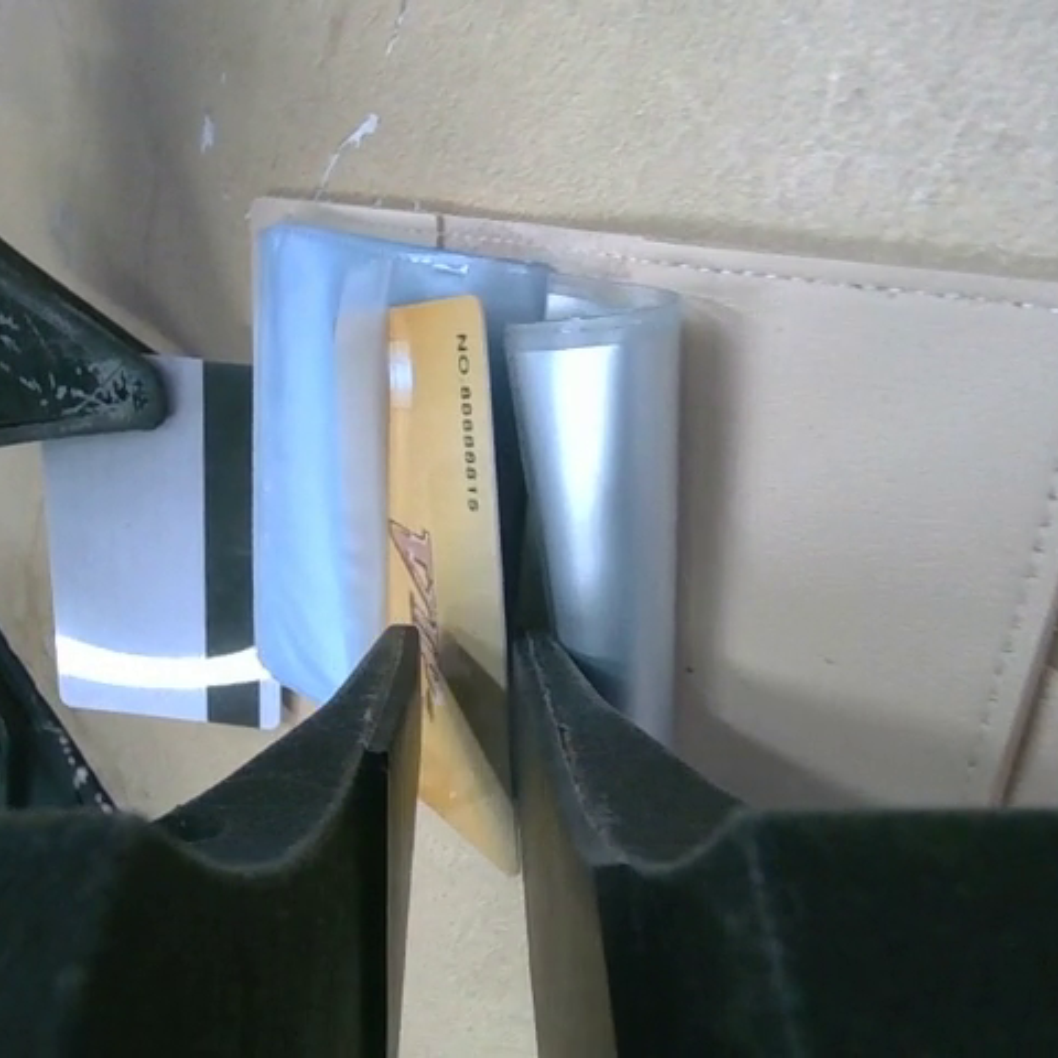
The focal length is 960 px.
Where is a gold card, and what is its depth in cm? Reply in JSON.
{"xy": [439, 439], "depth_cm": 14.1}
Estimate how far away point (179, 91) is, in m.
0.21
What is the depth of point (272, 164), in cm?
19.2
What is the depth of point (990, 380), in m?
0.10
